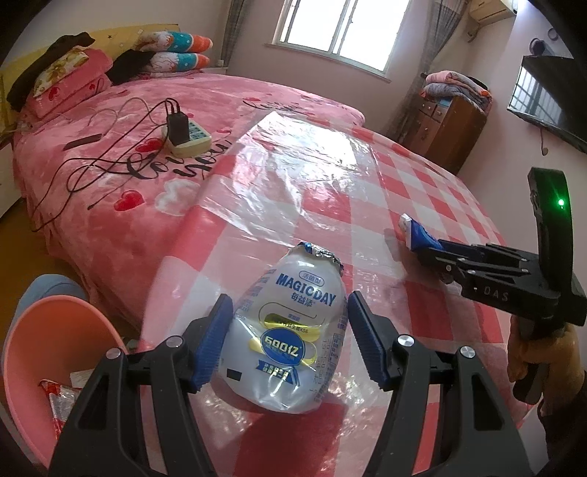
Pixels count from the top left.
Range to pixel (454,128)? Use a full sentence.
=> The image puts pixel (454,128) at a depth of 109.3 centimeters.
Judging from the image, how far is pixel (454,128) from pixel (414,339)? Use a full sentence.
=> The direct distance between pixel (454,128) and pixel (414,339) works out to 167.9 centimeters.
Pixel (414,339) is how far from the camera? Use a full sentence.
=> The image puts pixel (414,339) at a depth of 7.2 centimeters.
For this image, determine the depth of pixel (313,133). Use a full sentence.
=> Seen from the camera, pixel (313,133) lies at a depth of 40.6 centimeters.
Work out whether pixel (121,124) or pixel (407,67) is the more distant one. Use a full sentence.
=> Seen from the camera, of pixel (121,124) and pixel (407,67) the further one is pixel (407,67).
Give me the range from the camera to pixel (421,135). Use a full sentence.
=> From the viewpoint of this photo, pixel (421,135) is 147.4 centimeters away.
